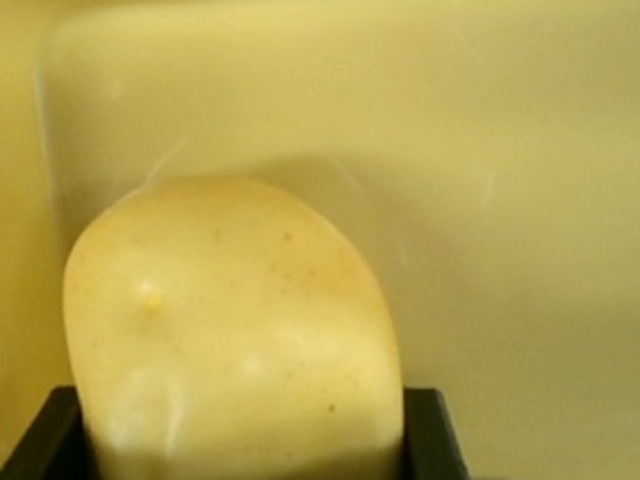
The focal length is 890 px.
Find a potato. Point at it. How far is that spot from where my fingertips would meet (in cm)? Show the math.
Where the fingertips would meet: pixel (247, 470), depth: about 16.4 cm
Potato: pixel (233, 344), depth: about 13.5 cm
Forward = object depth - fingertip depth = 13.5 - 16.4 = -2.9 cm
Right of the fingertips: about 0.0 cm
Down from the fingertips: about -3.1 cm
Distance = sqrt(forward^2 + right^2 + down^2) = sqrt((-2.9)^2 + 0.0^2 + (-3.1)^2) = 4.2 cm
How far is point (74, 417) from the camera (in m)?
0.147
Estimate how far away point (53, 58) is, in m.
0.183
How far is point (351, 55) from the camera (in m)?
0.181
